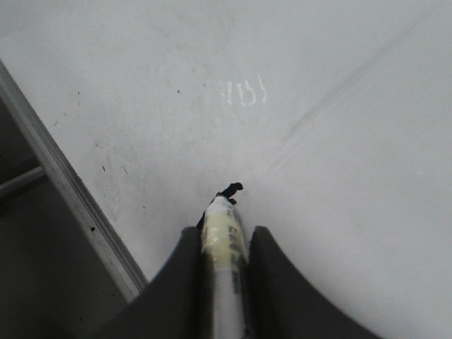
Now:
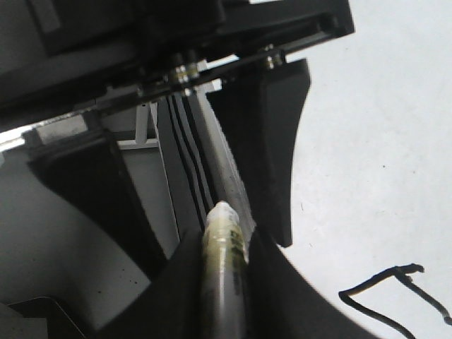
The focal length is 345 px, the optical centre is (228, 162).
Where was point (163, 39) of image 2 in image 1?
moved
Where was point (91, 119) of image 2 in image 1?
moved
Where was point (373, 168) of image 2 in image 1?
[171, 97]
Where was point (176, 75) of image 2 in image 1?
moved
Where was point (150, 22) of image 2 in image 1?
moved
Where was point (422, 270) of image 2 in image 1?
[241, 187]
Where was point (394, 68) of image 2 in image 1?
out of view
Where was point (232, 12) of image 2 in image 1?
moved
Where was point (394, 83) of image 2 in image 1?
out of view
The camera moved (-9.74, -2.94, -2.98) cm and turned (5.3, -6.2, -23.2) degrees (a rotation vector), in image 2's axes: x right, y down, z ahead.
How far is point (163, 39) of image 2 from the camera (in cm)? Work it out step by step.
Match in image 1: it moved, so can't triangulate
Estimated depth ≈ 9.0 cm
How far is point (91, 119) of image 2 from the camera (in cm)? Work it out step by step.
Match in image 1: it moved, so can't triangulate
Estimated depth ≈ 9.1 cm
